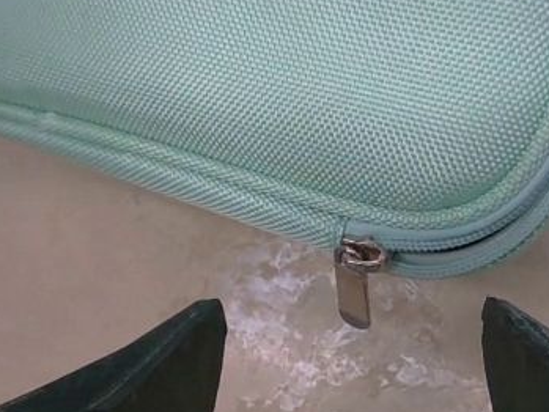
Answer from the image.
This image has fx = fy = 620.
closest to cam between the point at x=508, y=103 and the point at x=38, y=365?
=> That's the point at x=508, y=103.
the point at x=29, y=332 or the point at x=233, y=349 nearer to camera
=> It looks like the point at x=233, y=349 is nearer.
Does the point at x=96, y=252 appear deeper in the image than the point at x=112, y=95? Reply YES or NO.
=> YES
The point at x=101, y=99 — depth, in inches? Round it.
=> Maybe 7 inches.
